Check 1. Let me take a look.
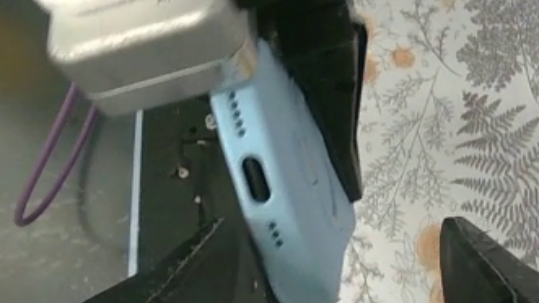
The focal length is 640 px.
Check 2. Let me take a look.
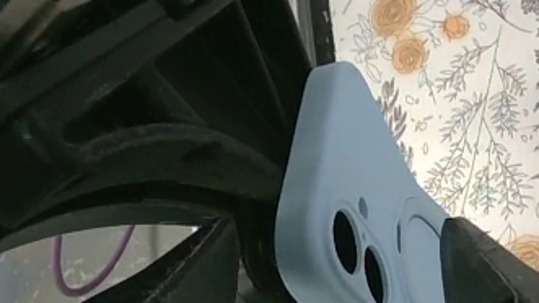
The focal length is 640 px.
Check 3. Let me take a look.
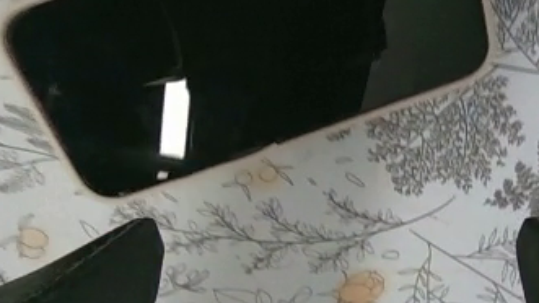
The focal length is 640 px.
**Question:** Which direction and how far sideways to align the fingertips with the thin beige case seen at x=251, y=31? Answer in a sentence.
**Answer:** That's 1 in to the left.

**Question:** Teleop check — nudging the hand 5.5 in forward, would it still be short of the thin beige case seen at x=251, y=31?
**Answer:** no

